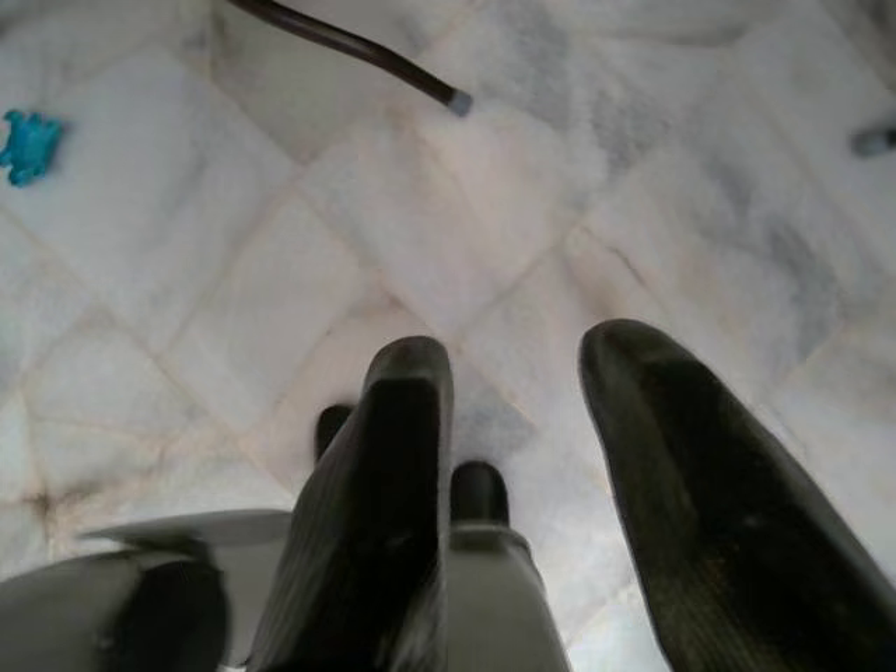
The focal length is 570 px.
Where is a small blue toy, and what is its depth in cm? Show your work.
Pixel: (32, 140)
Edge pixels: (23, 185), (34, 114)
Size in the image = sqrt((34 - 23)^2 + (185 - 114)^2) = 72 px
Actual size ≈ 8.5 cm
Distance from the camera = focal length * actual size / size in the image = 570 * 8.5 / 72 = 67.3 cm
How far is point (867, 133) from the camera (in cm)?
59.4
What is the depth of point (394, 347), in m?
0.102
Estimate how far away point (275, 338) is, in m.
0.641
